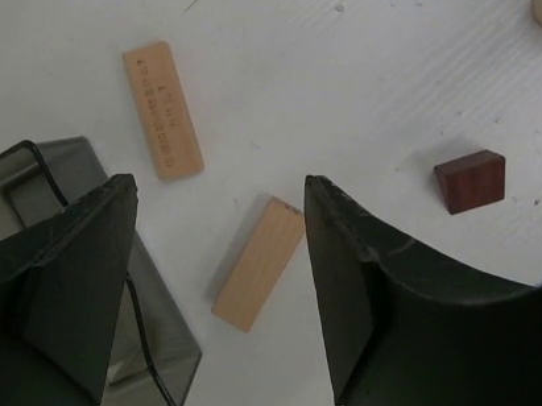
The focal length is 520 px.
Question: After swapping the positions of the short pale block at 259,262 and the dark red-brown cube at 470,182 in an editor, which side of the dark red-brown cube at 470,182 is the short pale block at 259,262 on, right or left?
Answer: right

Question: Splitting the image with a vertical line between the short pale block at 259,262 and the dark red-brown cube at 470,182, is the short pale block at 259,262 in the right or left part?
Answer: left

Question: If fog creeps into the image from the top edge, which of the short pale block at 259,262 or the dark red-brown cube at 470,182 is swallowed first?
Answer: the dark red-brown cube

